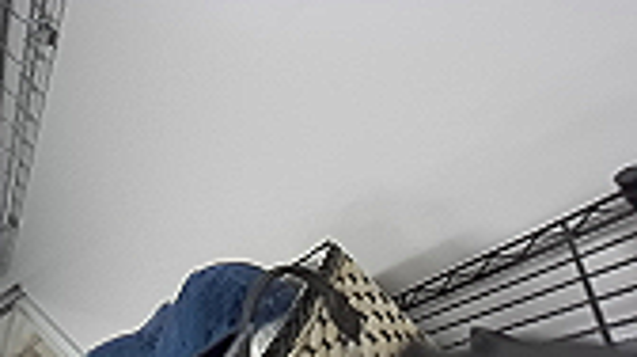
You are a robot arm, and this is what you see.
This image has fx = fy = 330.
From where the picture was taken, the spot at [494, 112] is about 0.38 meters away.
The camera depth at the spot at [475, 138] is 0.40 meters.
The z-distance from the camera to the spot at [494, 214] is 0.44 meters.
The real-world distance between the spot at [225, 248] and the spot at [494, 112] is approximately 0.57 meters.
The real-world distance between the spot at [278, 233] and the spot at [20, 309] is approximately 1.42 meters.
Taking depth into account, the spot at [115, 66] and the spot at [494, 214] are 0.66 meters apart.
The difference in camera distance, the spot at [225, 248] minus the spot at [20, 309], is -0.64 meters.
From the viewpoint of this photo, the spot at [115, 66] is 0.59 meters away.
